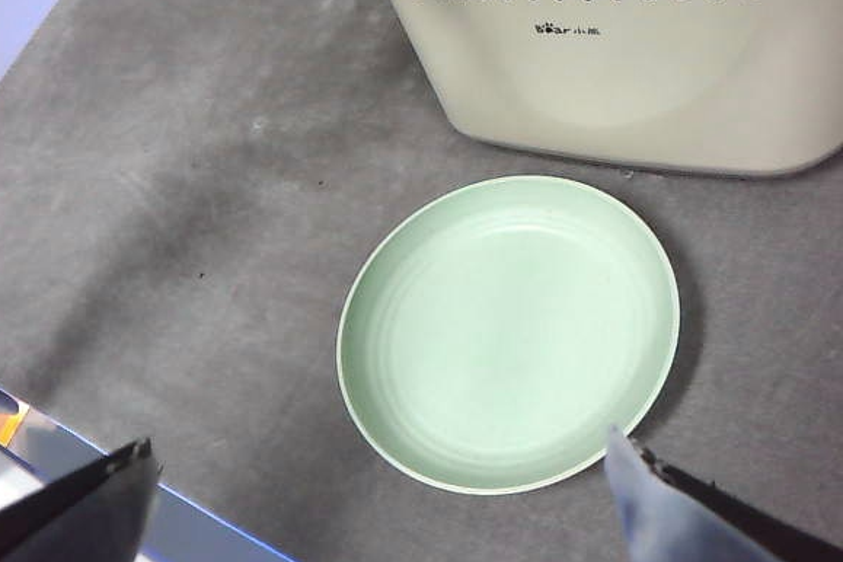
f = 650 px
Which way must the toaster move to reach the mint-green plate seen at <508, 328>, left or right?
left
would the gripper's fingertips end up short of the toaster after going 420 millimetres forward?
no
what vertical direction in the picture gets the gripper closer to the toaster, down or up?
up
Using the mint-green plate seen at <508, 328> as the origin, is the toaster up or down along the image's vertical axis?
up
